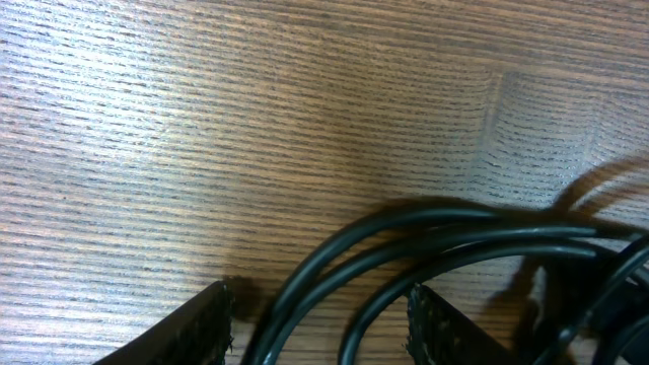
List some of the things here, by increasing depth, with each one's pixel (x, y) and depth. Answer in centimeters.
- black cable: [304, 274], 9.9 cm
- black cable: [441, 239], 10.0 cm
- black cable: [460, 257], 10.2 cm
- black cable: [617, 270], 10.5 cm

